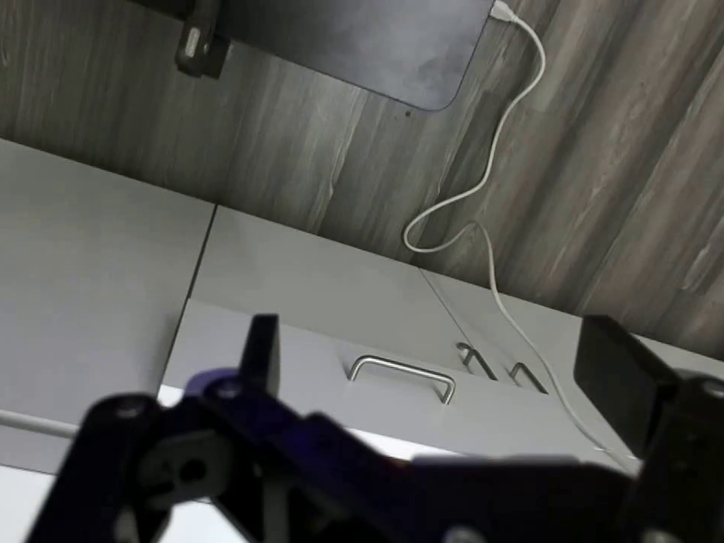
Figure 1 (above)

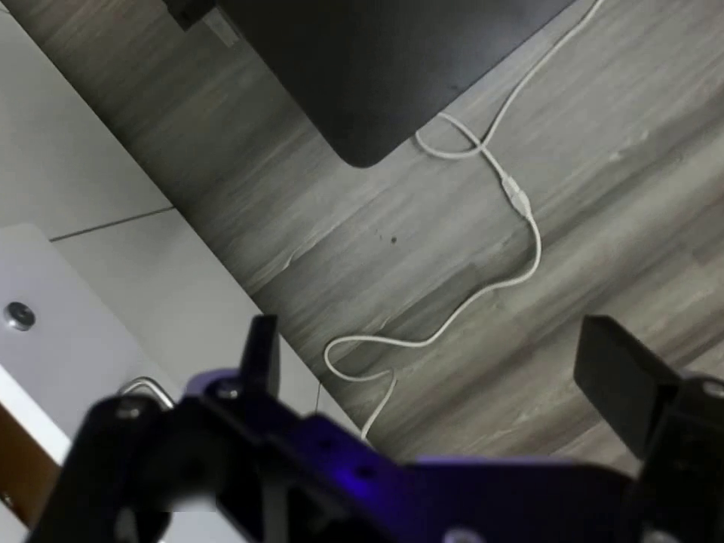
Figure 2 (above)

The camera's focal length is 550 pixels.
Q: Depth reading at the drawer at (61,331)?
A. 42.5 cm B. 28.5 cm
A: A
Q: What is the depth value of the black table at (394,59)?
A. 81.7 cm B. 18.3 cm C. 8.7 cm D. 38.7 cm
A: D
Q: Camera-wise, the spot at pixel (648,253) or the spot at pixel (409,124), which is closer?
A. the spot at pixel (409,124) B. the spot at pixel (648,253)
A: A
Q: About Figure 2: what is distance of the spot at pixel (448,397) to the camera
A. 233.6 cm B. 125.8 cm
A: B
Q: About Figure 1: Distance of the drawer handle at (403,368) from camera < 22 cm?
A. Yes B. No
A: B
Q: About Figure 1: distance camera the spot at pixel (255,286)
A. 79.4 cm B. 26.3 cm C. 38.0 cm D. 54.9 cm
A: A
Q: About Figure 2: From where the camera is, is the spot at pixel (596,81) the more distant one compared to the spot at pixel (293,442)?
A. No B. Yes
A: B
